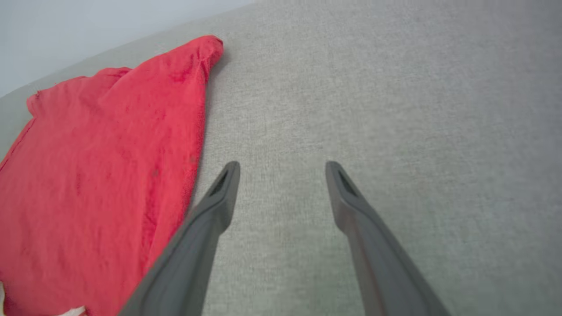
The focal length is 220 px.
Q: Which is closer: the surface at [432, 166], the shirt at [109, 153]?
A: The surface at [432, 166].
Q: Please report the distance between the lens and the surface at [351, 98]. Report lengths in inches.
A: ~7.3 in.
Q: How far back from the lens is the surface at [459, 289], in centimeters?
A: ~12.0 cm.
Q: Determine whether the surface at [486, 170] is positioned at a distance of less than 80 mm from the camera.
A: No.
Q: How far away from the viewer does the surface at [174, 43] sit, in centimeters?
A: ~29.8 cm.
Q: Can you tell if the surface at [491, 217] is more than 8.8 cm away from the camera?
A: Yes.
